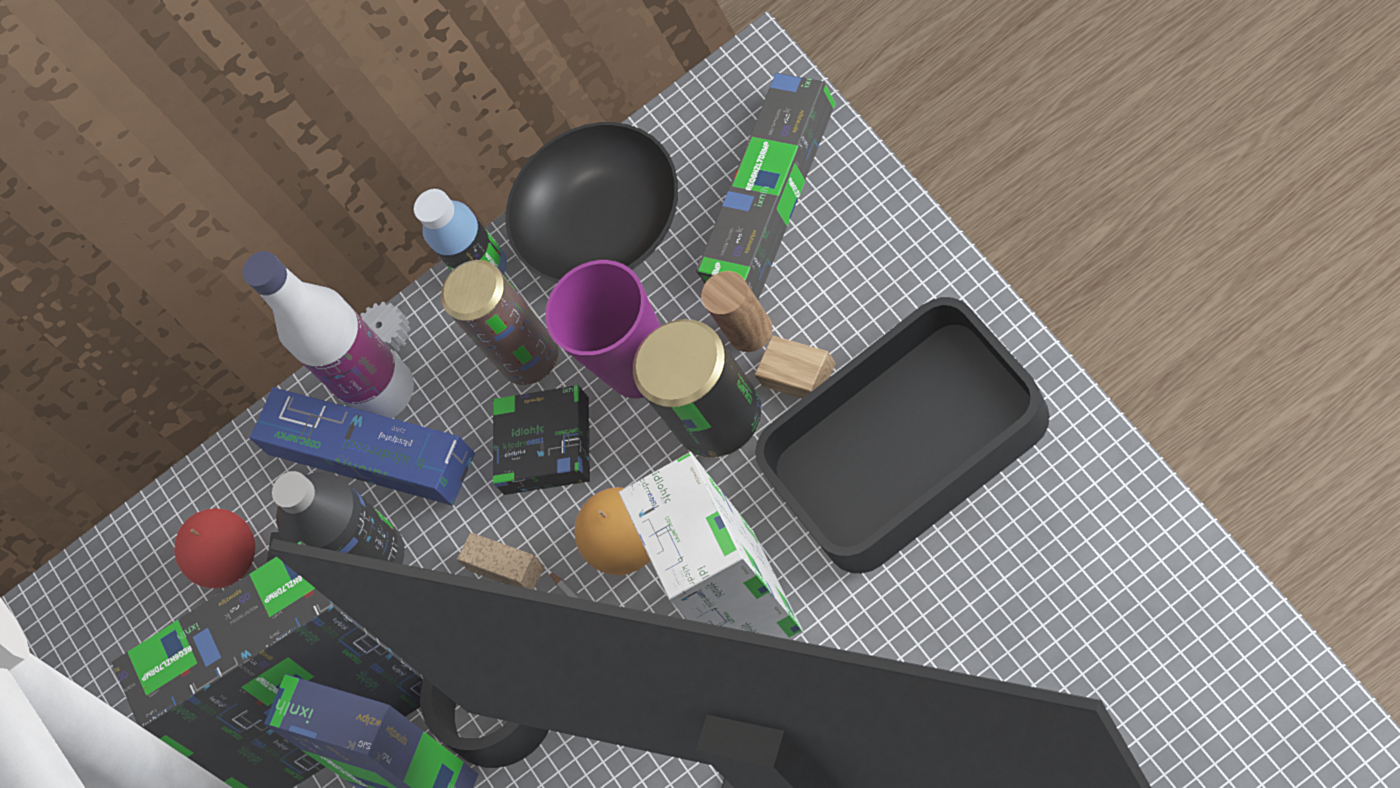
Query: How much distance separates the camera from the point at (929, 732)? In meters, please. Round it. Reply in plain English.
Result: The distance between the lens and the point at (929, 732) is 1.7 metres.
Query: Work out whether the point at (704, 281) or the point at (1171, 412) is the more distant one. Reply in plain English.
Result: For the point at (704, 281) versus the point at (1171, 412), the deeper object is the point at (1171, 412).
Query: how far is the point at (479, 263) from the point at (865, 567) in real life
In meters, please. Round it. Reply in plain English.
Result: The actual distance between the point at (865, 567) and the point at (479, 263) is close to 0.4 metres.
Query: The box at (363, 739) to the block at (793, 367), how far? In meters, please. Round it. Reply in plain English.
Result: Taking depth into account, the box at (363, 739) and the block at (793, 367) are 0.5 metres apart.
